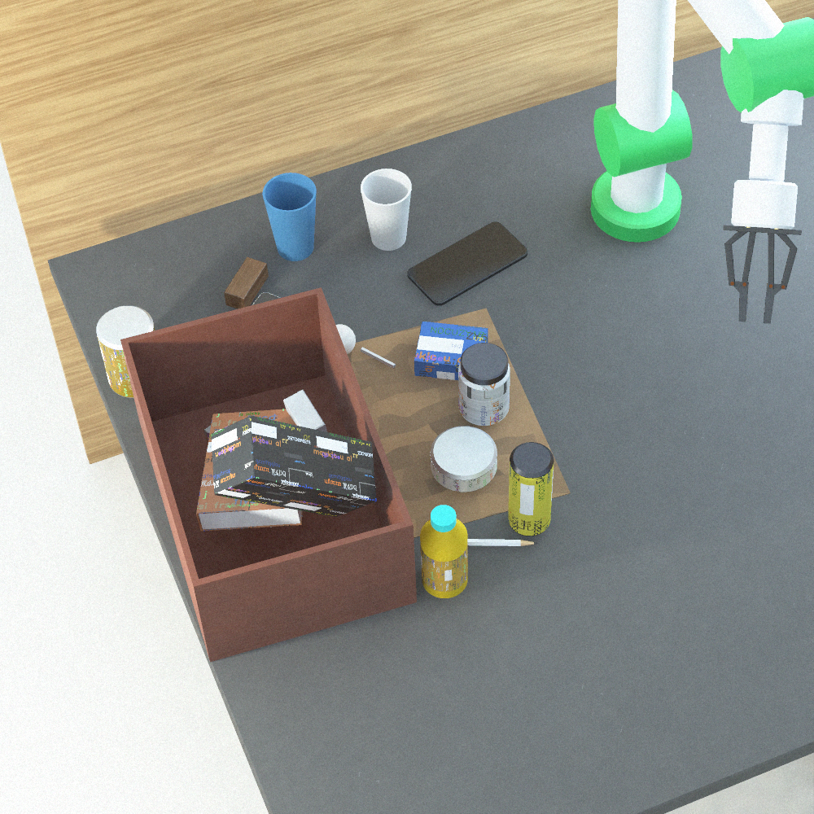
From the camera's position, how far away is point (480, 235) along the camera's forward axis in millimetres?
2687

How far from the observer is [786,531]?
2385mm

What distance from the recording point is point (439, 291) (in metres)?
2.627

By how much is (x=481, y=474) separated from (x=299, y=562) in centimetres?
32.4

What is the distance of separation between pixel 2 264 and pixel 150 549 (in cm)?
71.0

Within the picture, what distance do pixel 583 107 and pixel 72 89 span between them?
29.68 inches

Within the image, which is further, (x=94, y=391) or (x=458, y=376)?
(x=94, y=391)

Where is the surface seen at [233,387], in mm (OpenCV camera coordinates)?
(-228, -25, 2509)

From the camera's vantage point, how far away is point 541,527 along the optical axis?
2377 mm

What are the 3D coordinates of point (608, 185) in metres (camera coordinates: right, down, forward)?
(0.284, -0.313, 2.702)

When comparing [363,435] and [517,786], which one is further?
[363,435]

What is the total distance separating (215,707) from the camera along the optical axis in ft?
9.742

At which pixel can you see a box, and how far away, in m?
(444, 348), 2.533 m

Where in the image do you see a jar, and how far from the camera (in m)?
(483, 384), 2.423 m

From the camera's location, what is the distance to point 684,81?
2.874 metres

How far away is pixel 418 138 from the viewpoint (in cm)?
297.3

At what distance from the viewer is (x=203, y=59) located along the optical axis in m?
2.680

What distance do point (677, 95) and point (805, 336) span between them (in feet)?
1.200

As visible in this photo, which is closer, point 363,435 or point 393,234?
point 363,435
